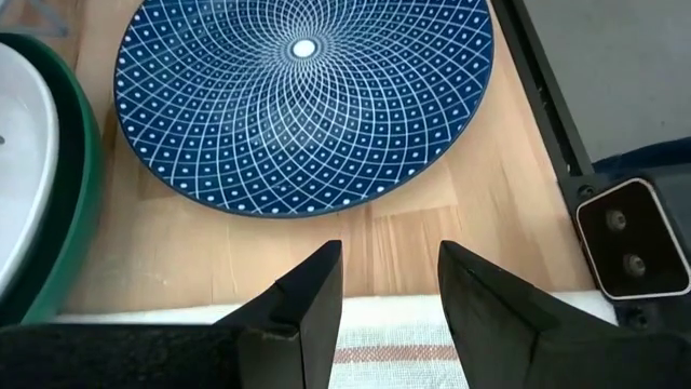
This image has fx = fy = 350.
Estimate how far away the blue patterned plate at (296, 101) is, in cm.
18.7
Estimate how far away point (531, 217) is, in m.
0.176
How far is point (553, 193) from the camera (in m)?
0.179
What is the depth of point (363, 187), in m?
0.167
